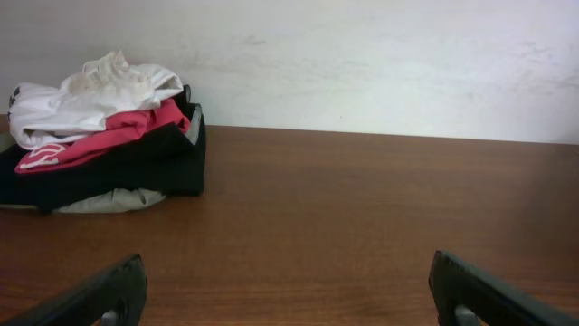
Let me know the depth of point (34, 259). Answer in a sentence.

Measured from the camera, point (34, 259) is 0.292 m away.

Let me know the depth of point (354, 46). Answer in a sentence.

Measured from the camera, point (354, 46) is 0.550 m away.

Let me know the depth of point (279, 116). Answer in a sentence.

Measured from the camera, point (279, 116) is 0.613 m away.

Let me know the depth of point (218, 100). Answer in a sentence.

Measured from the camera, point (218, 100) is 0.593 m away.

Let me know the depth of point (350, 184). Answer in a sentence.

Measured from the camera, point (350, 184) is 0.460 m away.

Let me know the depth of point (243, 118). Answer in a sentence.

Measured from the camera, point (243, 118) is 0.613 m away.

